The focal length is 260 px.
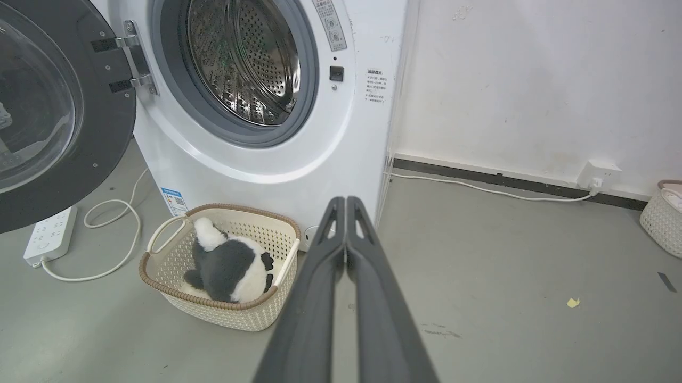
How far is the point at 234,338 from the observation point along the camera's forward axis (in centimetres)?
54.1

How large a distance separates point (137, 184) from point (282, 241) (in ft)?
2.316

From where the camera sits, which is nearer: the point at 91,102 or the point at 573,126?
the point at 91,102

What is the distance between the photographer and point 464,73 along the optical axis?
0.806m

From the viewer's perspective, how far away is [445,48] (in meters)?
0.781

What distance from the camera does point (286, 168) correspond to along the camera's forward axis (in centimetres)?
55.4

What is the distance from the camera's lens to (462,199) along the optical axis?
3.042 feet

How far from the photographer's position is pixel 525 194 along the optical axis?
0.939 m

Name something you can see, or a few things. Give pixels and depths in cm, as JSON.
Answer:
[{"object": "door", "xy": [54, 111], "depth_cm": 42.4}]

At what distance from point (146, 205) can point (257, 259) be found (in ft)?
1.880

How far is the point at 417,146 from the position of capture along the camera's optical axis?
3.242ft

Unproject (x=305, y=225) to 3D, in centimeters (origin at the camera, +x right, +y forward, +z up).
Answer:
(-8.1, 62.0, -8.6)

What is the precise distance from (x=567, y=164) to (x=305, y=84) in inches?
37.26

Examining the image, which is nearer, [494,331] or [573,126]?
[494,331]

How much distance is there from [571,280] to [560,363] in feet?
0.814

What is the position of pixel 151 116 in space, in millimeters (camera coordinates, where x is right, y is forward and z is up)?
(-414, 569, 160)

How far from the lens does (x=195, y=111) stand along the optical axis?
0.547 metres
